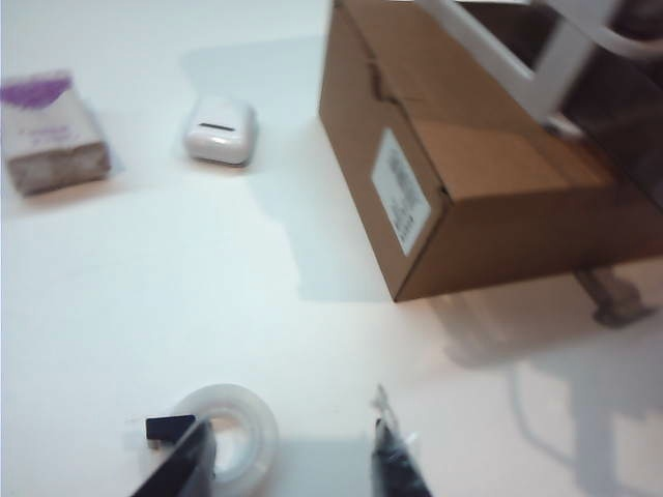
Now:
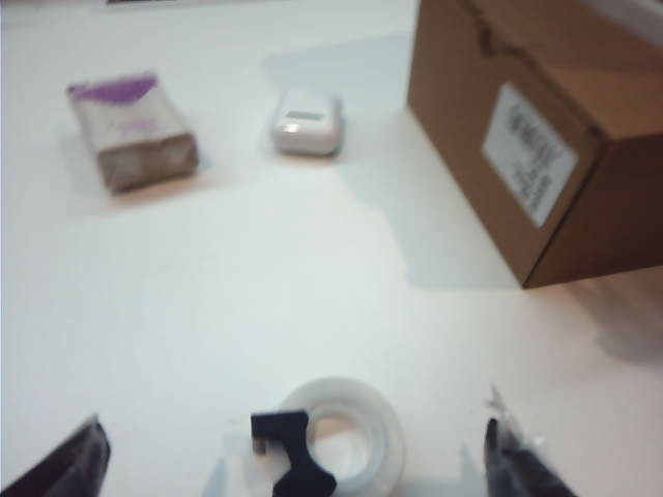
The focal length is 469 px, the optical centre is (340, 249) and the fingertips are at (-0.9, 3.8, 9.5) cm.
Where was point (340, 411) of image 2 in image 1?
[226, 413]
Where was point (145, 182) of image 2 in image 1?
[56, 186]
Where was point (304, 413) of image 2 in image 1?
[192, 416]
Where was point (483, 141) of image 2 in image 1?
[371, 171]
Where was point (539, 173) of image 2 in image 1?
[406, 212]
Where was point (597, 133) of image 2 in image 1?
[444, 191]
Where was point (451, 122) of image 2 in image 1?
[350, 146]
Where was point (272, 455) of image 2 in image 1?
[164, 450]
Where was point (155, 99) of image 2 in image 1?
[68, 104]
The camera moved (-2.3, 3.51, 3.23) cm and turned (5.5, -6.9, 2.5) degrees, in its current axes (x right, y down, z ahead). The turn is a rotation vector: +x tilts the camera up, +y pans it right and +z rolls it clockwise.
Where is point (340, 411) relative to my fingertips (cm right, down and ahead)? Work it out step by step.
In image 1: (226, 413)
Lens distortion: small
With the camera's turn undone = (226, 413) rotated by (-5.5, 6.9, -2.5) degrees = (289, 465)
Disparity in y = 465 - 411 = 54 px
Pixels from centre = 465 - 249 = 216 px
Depth = (focal length × move down - pixels from centre × move ahead) / disparity = (469 × 3.51 - 216 × 3.23) / 54 = (1646.19 - 697.68) / 54 = 948.51 / 54 = 17.6 cm
Right of the camera = (x - centre x) × depth / focal length = (340 - 340) × 17.6 / 469 = 0.0 cm
Down from the camera = (y - centre y) × depth / focal length = (411 - 249) × 17.6 / 469 = 6.1 cm
Offset = (right, down, depth) - fingertips = (0.0, 6.1, 17.6) - (-0.9, 3.8, 9.5) = (0.9, 2.3, 8.1) cm
Between the fingers? no
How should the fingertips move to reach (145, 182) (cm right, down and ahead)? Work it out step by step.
In image 1: (56, 186)
Lens distortion: small
With the camera's turn undone = (56, 186) rotated by (-5.5, 6.9, -2.5) degrees = (129, 244)
Disparity in y = 244 - 182 = 62 px
Pixels from centre = 244 - 249 = -5 px
Depth = (focal length × move down - pixels from centre × move ahead) / disparity = (469 × 3.51 - (-5) × 3.23) / 62 = (1646.19 - (-16.15)) / 62 = 1662.34 / 62 = 26.8 cm
Right of the camera = (x - centre x) × depth / focal length = (145 - 340) × 26.8 / 469 = -11.1 cm
Down from the camera = (y - centre y) × depth / focal length = (182 - 249) × 26.8 / 469 = -3.8 cm
Offset = (right, down, depth) - fingertips = (-11.1, -3.8, 26.8) - (-0.9, 3.8, 9.5) = (-10.2, -7.6, 17.3) cm
Between the fingers? no
